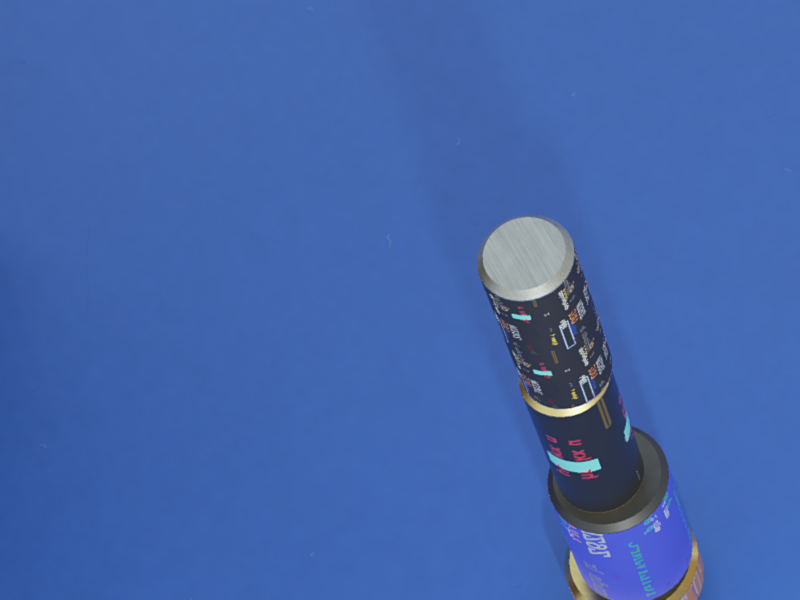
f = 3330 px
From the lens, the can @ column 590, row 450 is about 6 feet away.
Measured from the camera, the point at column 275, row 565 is 7 feet away.
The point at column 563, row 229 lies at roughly 6 feet from the camera.
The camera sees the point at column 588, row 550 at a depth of 7 feet.
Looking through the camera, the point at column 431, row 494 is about 7 feet away.
